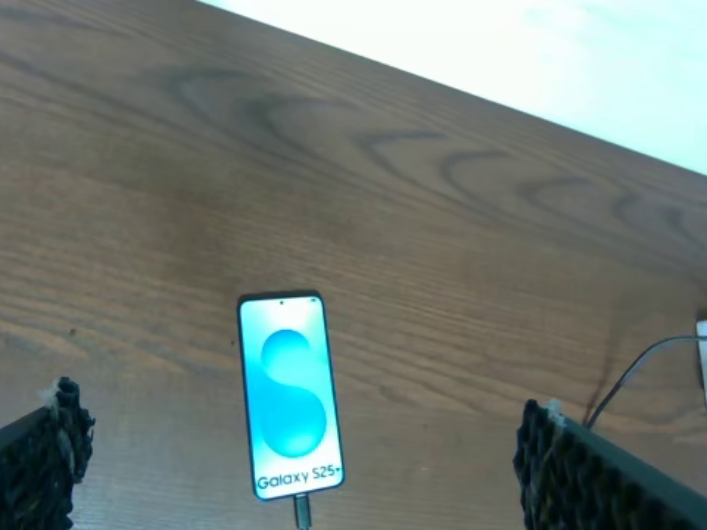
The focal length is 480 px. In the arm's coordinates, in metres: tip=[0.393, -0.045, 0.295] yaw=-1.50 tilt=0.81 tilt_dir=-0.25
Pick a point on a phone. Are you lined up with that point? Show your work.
Phone: at (295, 442)
Spot straight below the gripper: (181, 418)
Gap right in the image ≈ 0.089 m
Gap up in the image ≈ -0.017 m
Image right, in the arm's axes = (cos(yaw), sin(yaw)) = (cos(-1.50), sin(-1.50)) = (0.071, -0.997)
Image up, in the arm's axes = (-sin(yaw), cos(yaw)) = (0.997, 0.071)
Move = gap right * image right + gap up * image up = 0.089 * (0.071, -0.997) + (-0.017) * (0.997, 0.071) = (-0.011, -0.090) m
Goal = tip + move = (0.393, -0.045) + (-0.011, -0.090) = (0.382, -0.135) m
Length of the move = sqrt((-0.011)^2 + (-0.090)^2) = 0.091 m
Lined up (within 0.02 m)? 0.091 >= 0.02, so no
